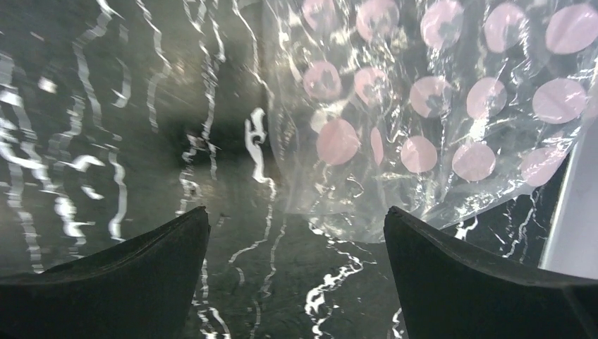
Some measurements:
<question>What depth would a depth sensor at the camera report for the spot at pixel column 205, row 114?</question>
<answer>199 mm</answer>
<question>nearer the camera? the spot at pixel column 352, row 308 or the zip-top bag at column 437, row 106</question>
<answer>The zip-top bag at column 437, row 106</answer>
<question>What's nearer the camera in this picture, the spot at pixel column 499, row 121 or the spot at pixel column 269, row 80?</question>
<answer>The spot at pixel column 269, row 80</answer>
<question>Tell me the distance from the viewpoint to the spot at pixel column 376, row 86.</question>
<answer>219 mm</answer>
